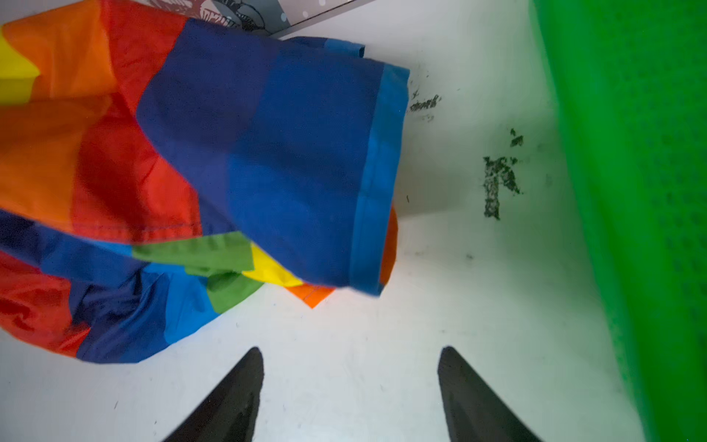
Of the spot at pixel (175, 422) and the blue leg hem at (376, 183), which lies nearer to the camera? the blue leg hem at (376, 183)
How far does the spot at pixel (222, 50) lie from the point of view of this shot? ~0.152 m
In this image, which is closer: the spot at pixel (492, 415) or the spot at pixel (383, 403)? the spot at pixel (492, 415)
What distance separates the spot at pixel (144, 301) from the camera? ~0.264 m
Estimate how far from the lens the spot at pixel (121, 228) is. ~0.145 m
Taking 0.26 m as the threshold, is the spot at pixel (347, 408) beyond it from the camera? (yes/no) no
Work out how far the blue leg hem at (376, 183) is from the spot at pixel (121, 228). ~0.151 m
